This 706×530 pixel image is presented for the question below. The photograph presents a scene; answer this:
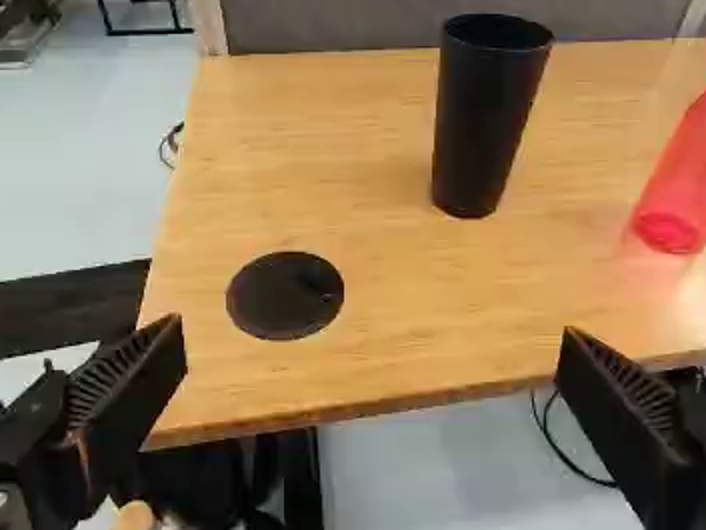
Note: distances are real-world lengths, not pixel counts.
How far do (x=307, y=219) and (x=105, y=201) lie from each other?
134.1 centimetres

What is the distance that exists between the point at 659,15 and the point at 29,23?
2957 mm

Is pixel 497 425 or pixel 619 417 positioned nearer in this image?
pixel 619 417

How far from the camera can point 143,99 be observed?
2.037 meters

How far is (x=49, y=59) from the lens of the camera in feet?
7.697

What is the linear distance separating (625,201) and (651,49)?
0.494 meters

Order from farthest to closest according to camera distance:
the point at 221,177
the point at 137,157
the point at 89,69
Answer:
the point at 89,69 → the point at 137,157 → the point at 221,177

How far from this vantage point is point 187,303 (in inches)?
14.89

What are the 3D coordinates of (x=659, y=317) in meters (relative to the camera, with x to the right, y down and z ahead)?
(0.239, 0.041, 0.368)

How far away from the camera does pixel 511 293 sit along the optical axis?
388mm

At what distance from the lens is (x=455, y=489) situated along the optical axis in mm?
972

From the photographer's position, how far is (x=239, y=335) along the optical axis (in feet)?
1.178

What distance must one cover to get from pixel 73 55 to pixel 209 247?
2.565 m

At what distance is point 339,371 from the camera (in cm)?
33.7

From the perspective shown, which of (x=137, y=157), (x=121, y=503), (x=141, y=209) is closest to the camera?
(x=121, y=503)

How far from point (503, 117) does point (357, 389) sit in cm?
23.6

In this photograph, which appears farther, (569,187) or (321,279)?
(569,187)

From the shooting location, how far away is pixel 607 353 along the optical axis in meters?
0.159

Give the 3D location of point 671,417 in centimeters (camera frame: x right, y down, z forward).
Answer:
(8.8, 4.2, 13.2)

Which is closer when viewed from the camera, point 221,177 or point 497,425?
point 221,177

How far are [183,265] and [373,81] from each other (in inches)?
16.72

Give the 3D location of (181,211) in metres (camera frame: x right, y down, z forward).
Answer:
(-0.164, -0.052, 0.461)

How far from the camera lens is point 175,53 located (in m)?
2.390
